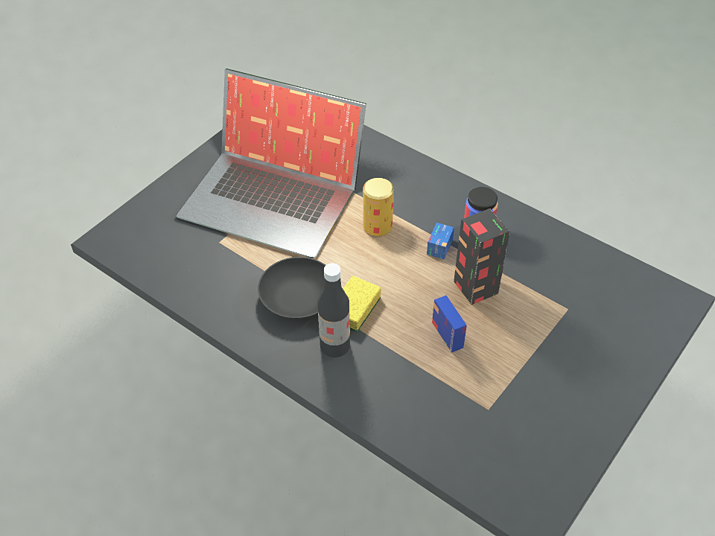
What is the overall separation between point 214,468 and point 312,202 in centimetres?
83.4

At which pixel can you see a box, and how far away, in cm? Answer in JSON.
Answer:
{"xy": [480, 255], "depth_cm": 173.4}

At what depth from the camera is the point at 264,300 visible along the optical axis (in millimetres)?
1824

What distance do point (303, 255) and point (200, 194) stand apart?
307 mm

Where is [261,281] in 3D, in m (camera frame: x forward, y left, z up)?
(1.846, 0.200, -0.029)

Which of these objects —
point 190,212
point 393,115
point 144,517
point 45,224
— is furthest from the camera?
point 393,115

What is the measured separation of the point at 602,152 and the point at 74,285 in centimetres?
188.6

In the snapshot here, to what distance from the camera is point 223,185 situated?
2.067 m

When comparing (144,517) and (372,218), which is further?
(144,517)

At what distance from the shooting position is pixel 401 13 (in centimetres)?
381.1

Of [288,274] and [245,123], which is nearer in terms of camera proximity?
[288,274]

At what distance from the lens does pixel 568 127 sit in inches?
130.66

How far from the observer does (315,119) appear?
6.582 ft

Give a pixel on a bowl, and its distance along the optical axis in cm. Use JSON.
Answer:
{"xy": [293, 286], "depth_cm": 187.6}

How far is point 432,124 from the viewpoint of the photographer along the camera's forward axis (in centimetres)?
333.2

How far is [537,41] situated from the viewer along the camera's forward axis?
3.677 metres

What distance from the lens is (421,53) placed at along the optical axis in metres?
3.622

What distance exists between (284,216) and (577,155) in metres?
1.576

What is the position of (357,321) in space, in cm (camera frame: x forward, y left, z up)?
(177.9, -0.1, -10.6)
